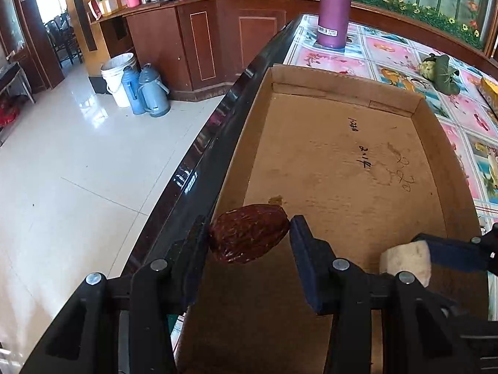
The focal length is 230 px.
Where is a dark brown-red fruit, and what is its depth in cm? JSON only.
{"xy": [244, 233], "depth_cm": 10.3}
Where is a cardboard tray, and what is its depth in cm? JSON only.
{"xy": [357, 155], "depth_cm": 20.4}
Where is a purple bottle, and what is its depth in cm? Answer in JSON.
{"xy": [328, 10], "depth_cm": 34.3}
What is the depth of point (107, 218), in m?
0.98
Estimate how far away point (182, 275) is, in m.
0.07
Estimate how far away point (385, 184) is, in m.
0.18
